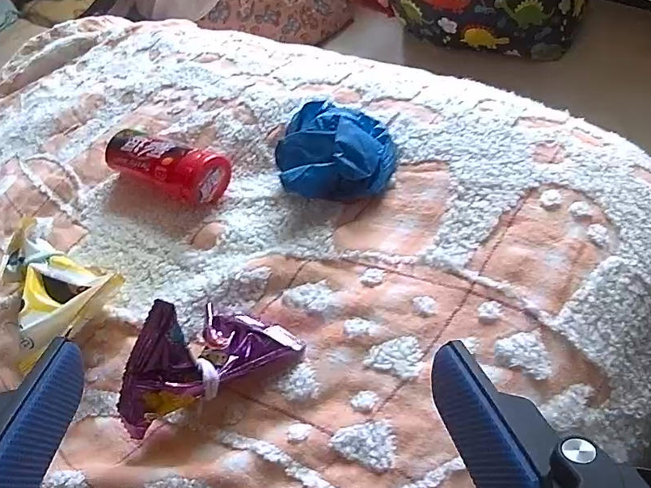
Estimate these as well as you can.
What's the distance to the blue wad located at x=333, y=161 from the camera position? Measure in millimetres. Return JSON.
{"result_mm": 246}
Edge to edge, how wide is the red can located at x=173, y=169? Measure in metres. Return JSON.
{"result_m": 0.029}
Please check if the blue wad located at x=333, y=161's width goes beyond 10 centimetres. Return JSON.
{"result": false}
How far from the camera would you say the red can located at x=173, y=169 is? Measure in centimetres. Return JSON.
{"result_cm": 28.2}
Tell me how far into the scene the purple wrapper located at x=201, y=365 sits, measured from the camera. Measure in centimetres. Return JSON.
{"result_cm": 19.0}
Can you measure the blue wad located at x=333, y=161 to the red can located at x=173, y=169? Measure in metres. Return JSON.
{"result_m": 0.093}
